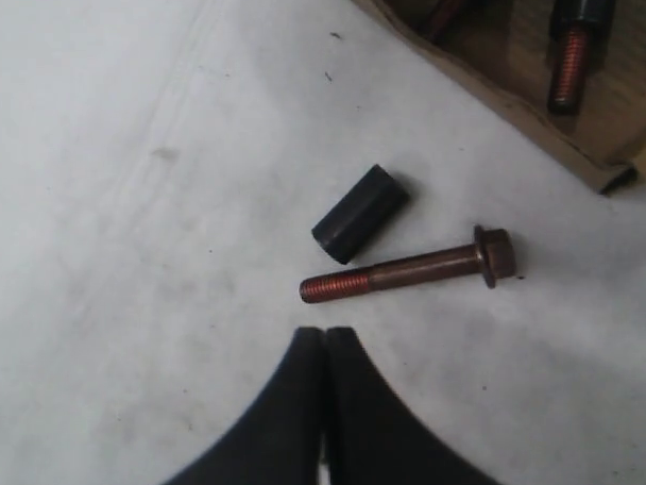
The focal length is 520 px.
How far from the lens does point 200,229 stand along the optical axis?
21.6 centimetres

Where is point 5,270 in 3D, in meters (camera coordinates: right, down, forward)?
(-0.150, 0.013, 0.250)

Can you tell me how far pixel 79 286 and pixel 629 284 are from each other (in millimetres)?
215

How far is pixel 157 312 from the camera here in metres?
0.22

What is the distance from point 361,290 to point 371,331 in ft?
0.05

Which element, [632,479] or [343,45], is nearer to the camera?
[632,479]

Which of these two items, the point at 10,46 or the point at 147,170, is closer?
the point at 147,170

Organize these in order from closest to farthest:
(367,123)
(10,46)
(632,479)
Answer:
1. (632,479)
2. (367,123)
3. (10,46)

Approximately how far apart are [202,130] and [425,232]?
10.4 centimetres

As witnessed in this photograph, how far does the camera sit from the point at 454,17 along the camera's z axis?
179 millimetres

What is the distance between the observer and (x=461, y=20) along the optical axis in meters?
0.18

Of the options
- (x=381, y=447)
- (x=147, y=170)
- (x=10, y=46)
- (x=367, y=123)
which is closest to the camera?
(x=381, y=447)

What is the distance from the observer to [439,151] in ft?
0.61

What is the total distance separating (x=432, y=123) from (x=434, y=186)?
2.3 centimetres

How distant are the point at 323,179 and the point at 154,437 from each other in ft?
0.41

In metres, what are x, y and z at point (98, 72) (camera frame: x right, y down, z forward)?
(-0.105, -0.079, 0.242)

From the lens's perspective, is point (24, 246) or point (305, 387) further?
point (24, 246)

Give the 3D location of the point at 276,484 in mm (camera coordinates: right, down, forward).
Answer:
(-5, 28, 63)

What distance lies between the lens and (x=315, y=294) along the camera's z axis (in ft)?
0.62

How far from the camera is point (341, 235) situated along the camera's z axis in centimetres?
18.0

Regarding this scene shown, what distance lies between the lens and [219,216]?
0.699ft

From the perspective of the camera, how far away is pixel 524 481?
167 mm
